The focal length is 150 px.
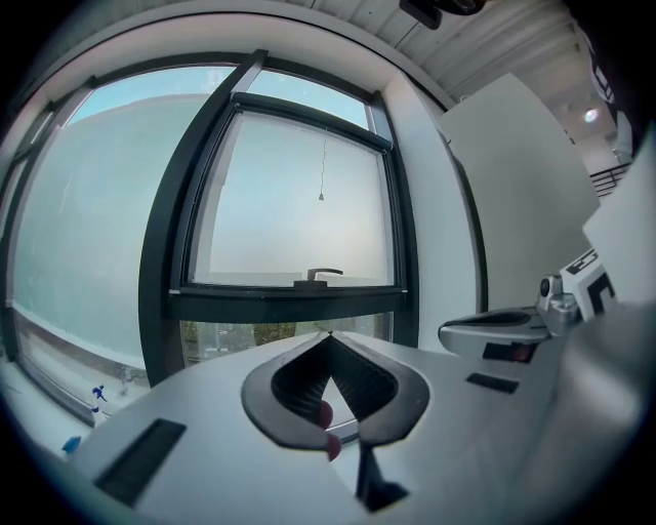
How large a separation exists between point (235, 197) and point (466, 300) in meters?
0.884

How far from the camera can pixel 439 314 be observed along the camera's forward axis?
51.9 cm

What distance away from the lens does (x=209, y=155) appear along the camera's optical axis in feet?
1.272

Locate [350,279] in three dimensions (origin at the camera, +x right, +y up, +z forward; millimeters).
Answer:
(83, -76, 598)

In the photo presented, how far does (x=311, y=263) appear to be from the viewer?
0.545 metres

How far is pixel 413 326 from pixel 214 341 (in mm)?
774

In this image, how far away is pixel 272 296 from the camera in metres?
0.430

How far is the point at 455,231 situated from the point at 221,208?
0.842m

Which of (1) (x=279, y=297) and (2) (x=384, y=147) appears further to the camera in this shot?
(2) (x=384, y=147)

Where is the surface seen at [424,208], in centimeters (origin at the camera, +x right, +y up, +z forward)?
(43.5, 23.4, 61.8)

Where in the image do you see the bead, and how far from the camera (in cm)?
(320, 198), 59.5 cm

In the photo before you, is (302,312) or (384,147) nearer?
(302,312)

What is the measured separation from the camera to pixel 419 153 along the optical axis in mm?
624

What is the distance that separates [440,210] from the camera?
0.545 m

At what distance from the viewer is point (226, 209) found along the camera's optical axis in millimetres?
457

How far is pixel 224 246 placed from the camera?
0.444 metres

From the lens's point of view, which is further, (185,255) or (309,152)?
(309,152)

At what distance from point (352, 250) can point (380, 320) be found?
39.7 centimetres
